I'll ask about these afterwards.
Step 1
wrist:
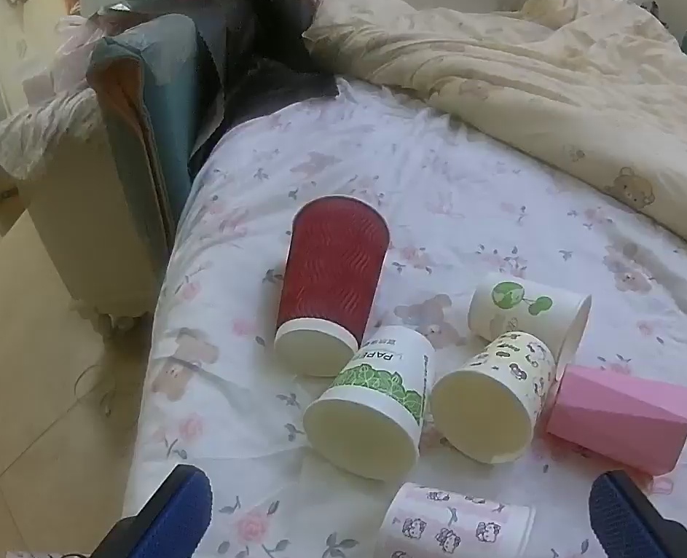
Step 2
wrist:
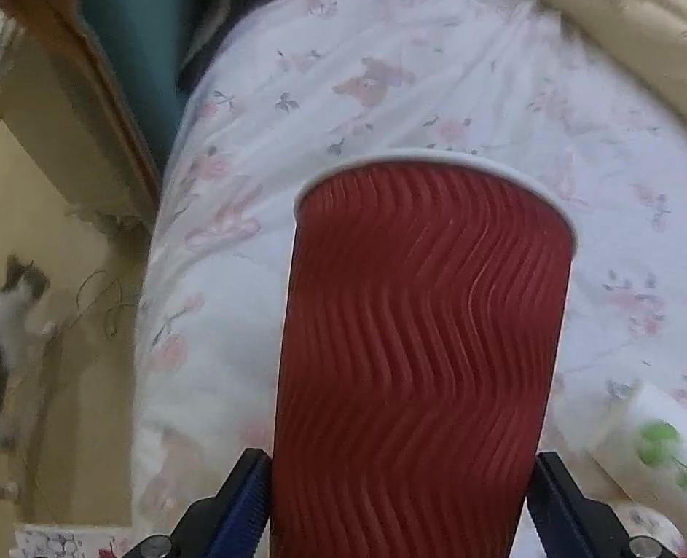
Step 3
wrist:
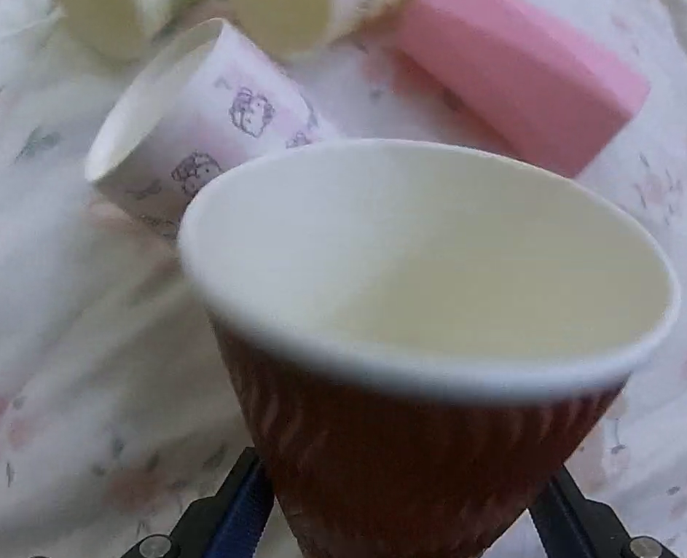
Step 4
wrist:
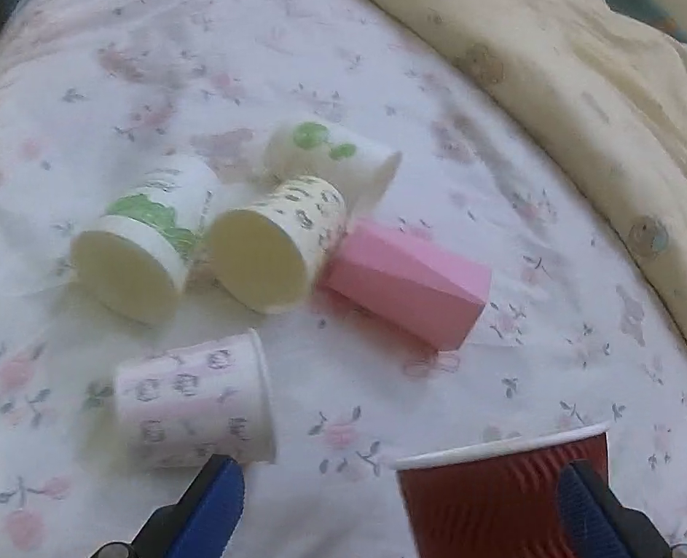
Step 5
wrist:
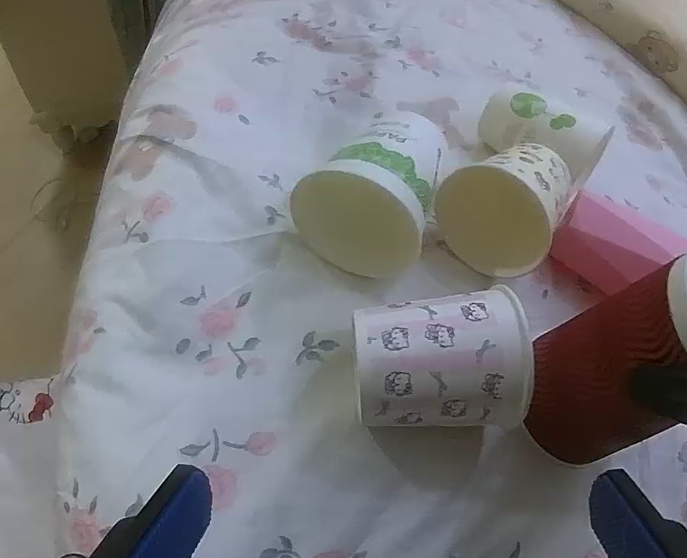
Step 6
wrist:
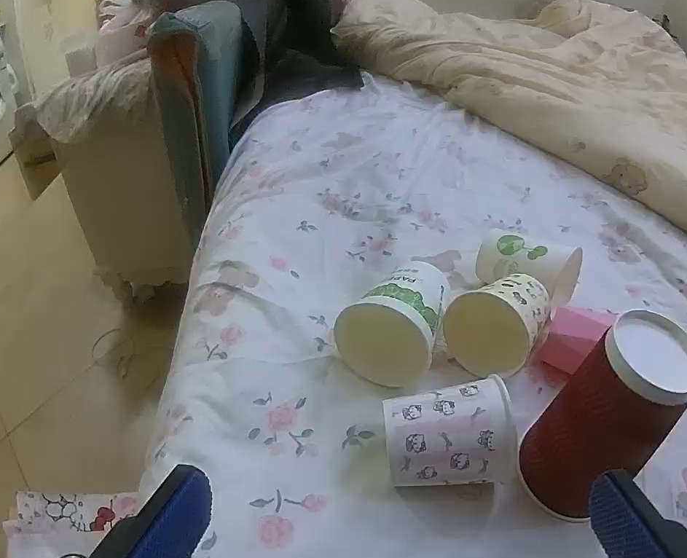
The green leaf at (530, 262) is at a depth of 35.2 centimetres.
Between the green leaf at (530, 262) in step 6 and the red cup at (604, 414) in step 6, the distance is 17.9 centimetres.
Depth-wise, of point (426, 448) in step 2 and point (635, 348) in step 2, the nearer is point (426, 448) in step 2.
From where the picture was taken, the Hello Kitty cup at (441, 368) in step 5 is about 17.5 centimetres away.
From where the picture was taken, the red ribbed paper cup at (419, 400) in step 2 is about 8.6 centimetres away.
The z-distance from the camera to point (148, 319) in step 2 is 26.5 centimetres.
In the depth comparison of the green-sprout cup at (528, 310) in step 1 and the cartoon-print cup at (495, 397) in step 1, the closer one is the cartoon-print cup.
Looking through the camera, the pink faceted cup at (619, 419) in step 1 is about 23.9 centimetres away.
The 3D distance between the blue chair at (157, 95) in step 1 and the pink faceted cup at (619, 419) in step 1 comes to 51.6 centimetres.
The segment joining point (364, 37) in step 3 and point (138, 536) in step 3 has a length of 22.9 centimetres.
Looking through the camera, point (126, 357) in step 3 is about 14.9 centimetres away.
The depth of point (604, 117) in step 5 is 37.2 centimetres.
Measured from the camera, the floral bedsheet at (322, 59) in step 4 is 44.3 centimetres away.
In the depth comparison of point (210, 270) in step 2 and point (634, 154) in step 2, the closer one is point (210, 270) in step 2.
